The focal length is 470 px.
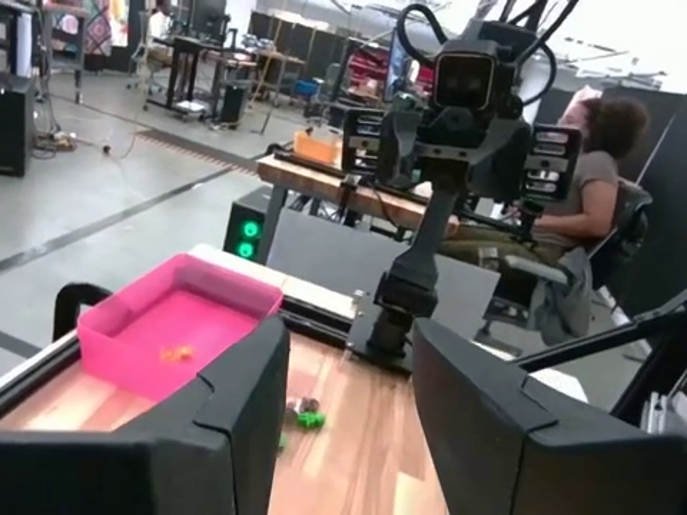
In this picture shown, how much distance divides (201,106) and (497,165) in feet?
19.972

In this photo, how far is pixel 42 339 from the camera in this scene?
1725mm

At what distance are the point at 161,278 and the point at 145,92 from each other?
239.31 inches

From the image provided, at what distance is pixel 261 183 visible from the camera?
14.724 feet

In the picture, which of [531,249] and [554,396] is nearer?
[554,396]

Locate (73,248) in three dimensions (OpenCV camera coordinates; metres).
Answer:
(-1.464, -0.051, 2.411)

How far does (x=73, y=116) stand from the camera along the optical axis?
4.650 meters

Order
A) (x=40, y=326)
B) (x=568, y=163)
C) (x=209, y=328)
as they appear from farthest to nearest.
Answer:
1. (x=40, y=326)
2. (x=209, y=328)
3. (x=568, y=163)

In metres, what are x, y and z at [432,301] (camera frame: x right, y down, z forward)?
(0.128, 0.063, 0.681)

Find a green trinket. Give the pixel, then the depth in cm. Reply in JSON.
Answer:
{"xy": [309, 417], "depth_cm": 56.7}

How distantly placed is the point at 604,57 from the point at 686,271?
6.829 feet

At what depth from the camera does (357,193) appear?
1725 millimetres

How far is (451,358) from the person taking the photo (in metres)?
0.082

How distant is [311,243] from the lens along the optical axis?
171.7cm

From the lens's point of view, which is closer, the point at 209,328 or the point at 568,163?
the point at 568,163

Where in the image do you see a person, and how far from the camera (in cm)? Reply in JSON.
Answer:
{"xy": [596, 159], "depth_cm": 185.9}

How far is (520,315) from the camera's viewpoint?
2056 millimetres

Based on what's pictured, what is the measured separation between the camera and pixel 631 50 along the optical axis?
4026 mm
